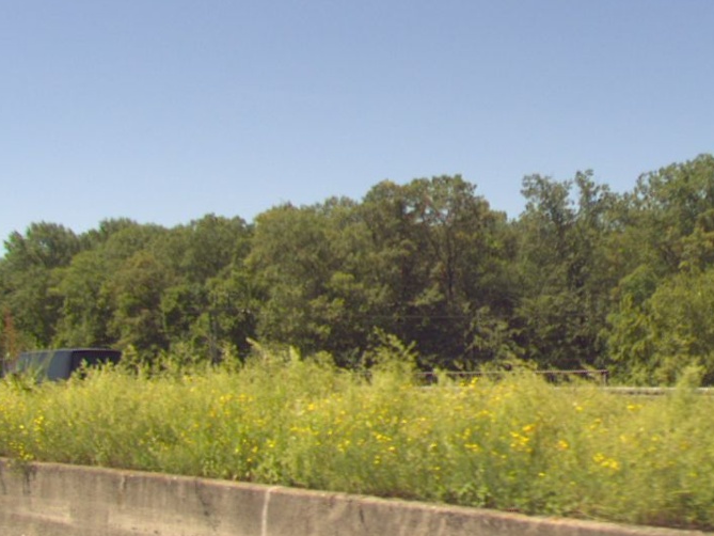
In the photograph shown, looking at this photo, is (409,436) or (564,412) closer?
(564,412)

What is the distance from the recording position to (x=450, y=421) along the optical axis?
638 cm

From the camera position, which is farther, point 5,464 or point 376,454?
point 5,464

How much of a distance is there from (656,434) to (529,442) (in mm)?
880

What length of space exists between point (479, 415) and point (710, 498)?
1.74m

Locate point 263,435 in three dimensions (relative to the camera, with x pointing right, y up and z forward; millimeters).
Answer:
(-586, -1039, 6813)

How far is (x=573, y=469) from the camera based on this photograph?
500 centimetres

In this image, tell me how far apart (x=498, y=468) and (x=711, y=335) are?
27.6 metres

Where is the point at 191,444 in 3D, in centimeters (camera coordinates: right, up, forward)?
(-106, -112, 695)

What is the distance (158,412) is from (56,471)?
2.82ft

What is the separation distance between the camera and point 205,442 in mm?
7125

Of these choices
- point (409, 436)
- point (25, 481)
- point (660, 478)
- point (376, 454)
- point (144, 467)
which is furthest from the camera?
point (25, 481)

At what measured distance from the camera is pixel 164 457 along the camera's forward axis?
7.39m

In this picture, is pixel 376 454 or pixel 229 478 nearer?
pixel 376 454

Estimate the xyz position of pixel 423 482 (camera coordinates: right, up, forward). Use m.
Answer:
(0.35, -1.07, 5.40)

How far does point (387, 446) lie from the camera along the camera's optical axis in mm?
5886

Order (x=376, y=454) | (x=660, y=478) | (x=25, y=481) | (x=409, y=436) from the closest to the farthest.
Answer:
(x=660, y=478), (x=376, y=454), (x=409, y=436), (x=25, y=481)

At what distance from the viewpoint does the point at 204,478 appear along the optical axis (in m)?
7.02

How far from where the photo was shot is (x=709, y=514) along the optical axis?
4.32 m

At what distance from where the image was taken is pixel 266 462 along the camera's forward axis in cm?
644

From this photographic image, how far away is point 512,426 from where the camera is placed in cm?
565

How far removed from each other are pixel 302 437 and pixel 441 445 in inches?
60.6

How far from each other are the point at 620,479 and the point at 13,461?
17.5 feet
